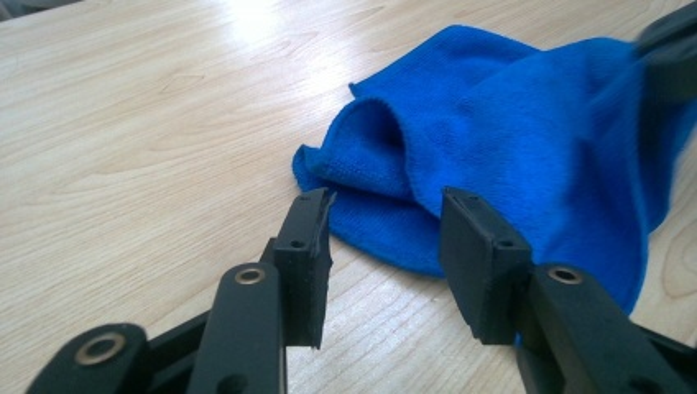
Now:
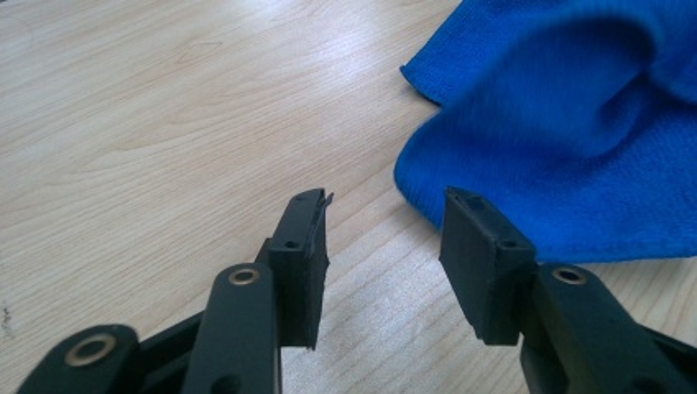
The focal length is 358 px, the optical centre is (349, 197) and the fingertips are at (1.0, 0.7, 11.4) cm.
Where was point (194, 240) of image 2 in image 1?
[168, 260]
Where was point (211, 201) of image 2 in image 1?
[186, 224]
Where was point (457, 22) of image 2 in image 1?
[414, 59]
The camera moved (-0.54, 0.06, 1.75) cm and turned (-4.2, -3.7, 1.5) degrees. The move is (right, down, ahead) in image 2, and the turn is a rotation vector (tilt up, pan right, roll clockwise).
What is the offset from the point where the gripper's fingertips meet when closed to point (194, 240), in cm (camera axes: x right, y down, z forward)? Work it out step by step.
Match in image 1: (168, 260)
Lens distortion: small
Corrected for the turn = (168, 260) rotated by (4.2, 3.7, -1.5) degrees = (199, 236)
Disparity in x = 199 - 194 = 5 px, too small to triangulate
Estimated depth ≈ 15.6 cm
Right of the camera = (x - centre x) · depth / focal length = (194 - 349) · 15.6 / 358 = -6.8 cm
Down from the camera = (y - centre y) · depth / focal length = (240 - 197) · 15.6 / 358 = 1.9 cm
Offset = (right, down, depth) - fingertips = (-6.8, 1.9, 15.6) - (1.0, 0.7, 11.4) = (-7.8, 1.2, 4.2) cm
Would closing now pinch that exact spot? no
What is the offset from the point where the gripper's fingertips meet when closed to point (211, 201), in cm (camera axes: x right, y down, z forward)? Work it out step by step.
Match in image 1: (186, 224)
Lens distortion: small
Corrected for the turn = (186, 224) rotated by (4.2, 3.7, -1.5) degrees = (214, 201)
Disparity in x = 214 - 211 = 3 px, too small to triangulate
Estimated depth ≈ 16.7 cm
Right of the camera = (x - centre x) · depth / focal length = (211 - 349) · 16.7 / 358 = -6.4 cm
Down from the camera = (y - centre y) · depth / focal length = (201 - 197) · 16.7 / 358 = 0.2 cm
Offset = (right, down, depth) - fingertips = (-6.4, 0.2, 16.7) - (1.0, 0.7, 11.4) = (-7.4, -0.5, 5.3) cm
Would closing now pinch that exact spot? no
